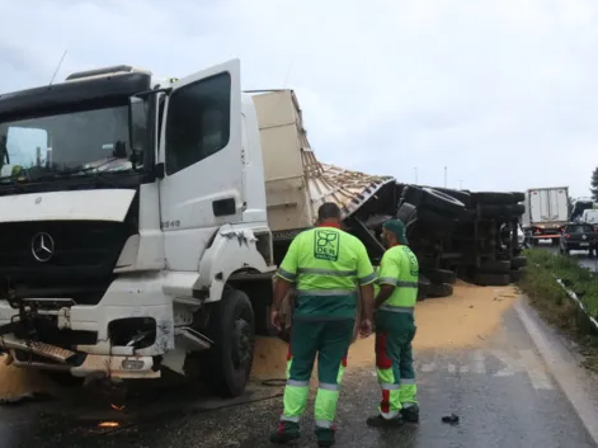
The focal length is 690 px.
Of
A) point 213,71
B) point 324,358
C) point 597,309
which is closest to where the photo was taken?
point 324,358

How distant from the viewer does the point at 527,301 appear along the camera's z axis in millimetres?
13064

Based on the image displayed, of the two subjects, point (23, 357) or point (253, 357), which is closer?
point (23, 357)

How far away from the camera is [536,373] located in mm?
7279

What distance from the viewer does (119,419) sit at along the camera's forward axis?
588cm

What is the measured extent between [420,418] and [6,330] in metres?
3.46

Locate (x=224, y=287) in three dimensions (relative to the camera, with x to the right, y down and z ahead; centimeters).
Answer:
(-70, 59, 643)

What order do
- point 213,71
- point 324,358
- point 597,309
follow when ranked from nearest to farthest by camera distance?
1. point 324,358
2. point 213,71
3. point 597,309

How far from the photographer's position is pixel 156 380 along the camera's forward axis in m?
7.06

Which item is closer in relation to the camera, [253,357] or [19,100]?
[19,100]

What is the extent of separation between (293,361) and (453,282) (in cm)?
903

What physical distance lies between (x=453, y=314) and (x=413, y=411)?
5614mm

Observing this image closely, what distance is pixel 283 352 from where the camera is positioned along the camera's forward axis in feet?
26.7

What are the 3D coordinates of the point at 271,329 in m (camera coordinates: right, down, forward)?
(-0.31, 1.17, 7.70)

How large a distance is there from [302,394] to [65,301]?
2037mm

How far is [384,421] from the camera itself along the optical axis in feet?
18.4

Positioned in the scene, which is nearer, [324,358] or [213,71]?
[324,358]

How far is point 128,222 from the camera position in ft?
17.8

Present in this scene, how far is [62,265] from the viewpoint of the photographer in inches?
213

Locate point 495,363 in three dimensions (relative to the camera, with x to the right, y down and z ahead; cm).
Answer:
(221, 157, 783)

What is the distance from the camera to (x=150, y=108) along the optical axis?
5689mm

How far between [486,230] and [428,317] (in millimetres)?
5694

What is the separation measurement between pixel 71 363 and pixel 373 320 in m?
2.45
